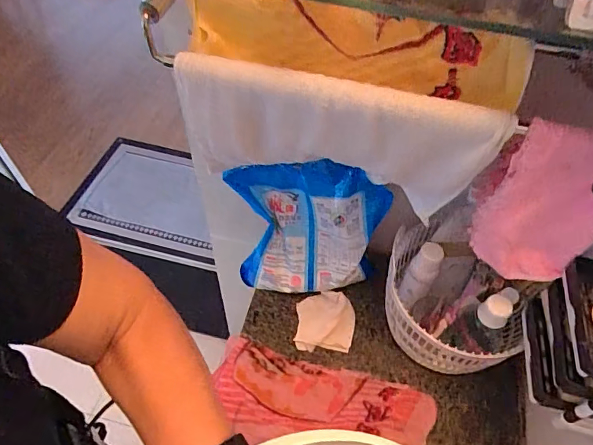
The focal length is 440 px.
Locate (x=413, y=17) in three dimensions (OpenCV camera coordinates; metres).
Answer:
(0.101, -0.177, 0.380)

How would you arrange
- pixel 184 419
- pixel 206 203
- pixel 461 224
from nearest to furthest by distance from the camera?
1. pixel 184 419
2. pixel 461 224
3. pixel 206 203

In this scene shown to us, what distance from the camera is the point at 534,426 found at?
0.628 metres

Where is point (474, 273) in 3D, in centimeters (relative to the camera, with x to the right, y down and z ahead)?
(26.8, 7.7, 66.1)

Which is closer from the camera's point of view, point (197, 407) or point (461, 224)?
point (197, 407)

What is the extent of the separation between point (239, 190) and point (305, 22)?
11.70 inches

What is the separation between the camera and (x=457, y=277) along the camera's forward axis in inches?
26.59

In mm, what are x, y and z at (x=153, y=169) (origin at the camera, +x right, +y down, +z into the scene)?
(-596, -222, 1853)

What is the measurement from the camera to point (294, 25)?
0.436m

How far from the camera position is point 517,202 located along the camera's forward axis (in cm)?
45.3

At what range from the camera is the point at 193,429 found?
0.320m

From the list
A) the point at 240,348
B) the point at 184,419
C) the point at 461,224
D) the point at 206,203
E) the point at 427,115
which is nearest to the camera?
the point at 184,419

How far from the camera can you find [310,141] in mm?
493

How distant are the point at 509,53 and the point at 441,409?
1.647 feet

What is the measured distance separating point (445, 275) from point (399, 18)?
42.0 cm

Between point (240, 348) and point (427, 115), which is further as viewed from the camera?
point (240, 348)

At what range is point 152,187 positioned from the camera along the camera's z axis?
72.05 inches

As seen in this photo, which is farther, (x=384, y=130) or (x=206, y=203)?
(x=206, y=203)

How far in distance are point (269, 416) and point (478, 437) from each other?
30.4 centimetres

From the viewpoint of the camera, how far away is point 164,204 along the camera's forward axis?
1.793 m

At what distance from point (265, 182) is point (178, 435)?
39.6 centimetres

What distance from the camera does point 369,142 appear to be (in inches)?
18.16

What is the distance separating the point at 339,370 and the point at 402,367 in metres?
0.101
